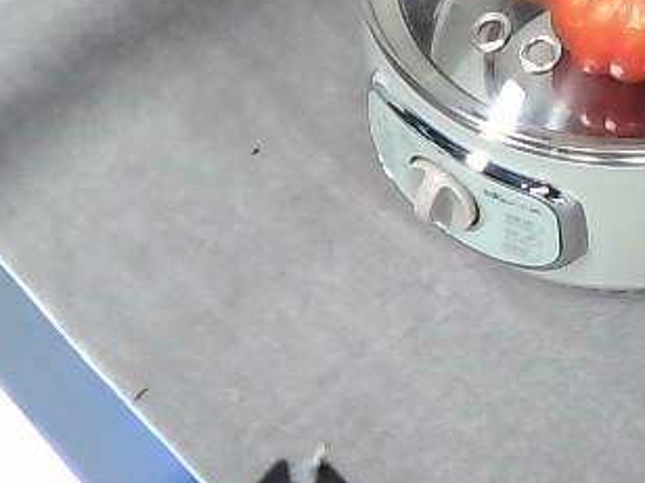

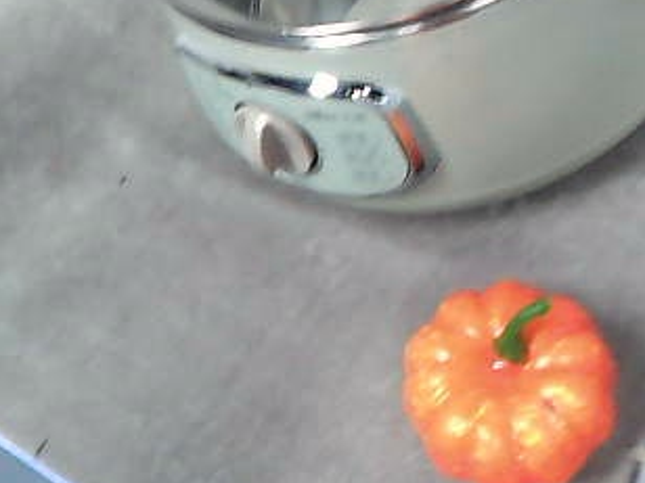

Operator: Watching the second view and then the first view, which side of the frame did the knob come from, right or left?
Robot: Left.
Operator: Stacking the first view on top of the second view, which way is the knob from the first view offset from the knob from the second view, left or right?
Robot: Right.
